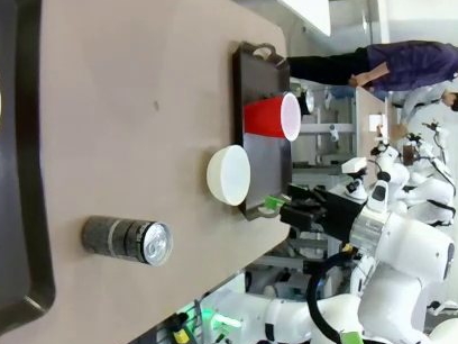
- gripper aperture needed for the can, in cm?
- I'd say 5.3 centimeters.
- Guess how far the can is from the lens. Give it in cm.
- Maybe 50.8 centimeters.
